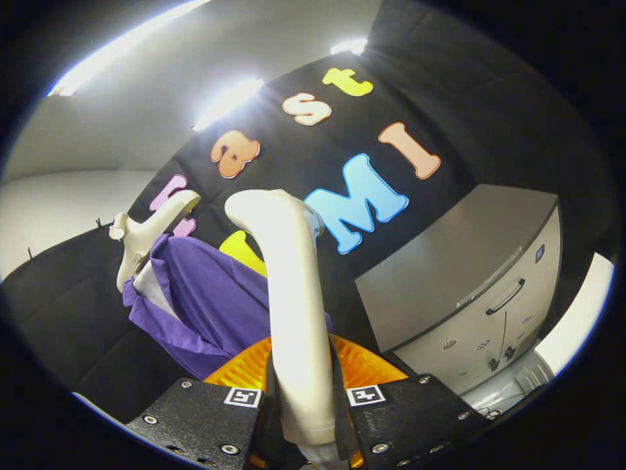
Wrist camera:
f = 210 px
Next: the purple shirt at pixel column 211, row 307 or the garment steamer at pixel column 289, row 294, which is closer to the camera?

the garment steamer

Quick one: the grey cabinet at pixel column 465, row 281 or pixel column 280, row 98, which is farther out from the camera?

pixel column 280, row 98

Find the depth of pixel column 136, row 245. No need to be exact.

0.36 m

please estimate depth for pixel column 359, row 279
No need to be exact.

0.62 m

Find the depth of pixel column 331, row 89. No need to be exact.

0.77 m

how far apart the purple shirt at pixel column 211, row 307 and the grey cabinet at pixel column 465, row 281
No need to be exact.

0.48 m

